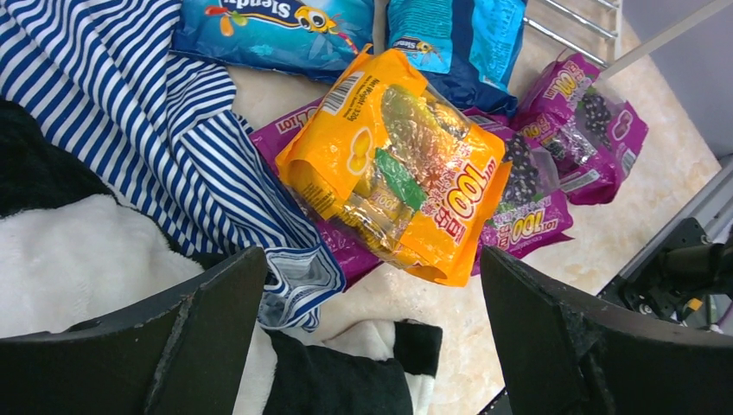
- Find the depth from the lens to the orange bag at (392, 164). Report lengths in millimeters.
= 285
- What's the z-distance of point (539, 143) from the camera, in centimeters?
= 39.7
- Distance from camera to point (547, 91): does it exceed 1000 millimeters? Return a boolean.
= false
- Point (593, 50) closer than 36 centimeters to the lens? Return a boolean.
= false
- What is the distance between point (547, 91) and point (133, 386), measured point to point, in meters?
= 0.471
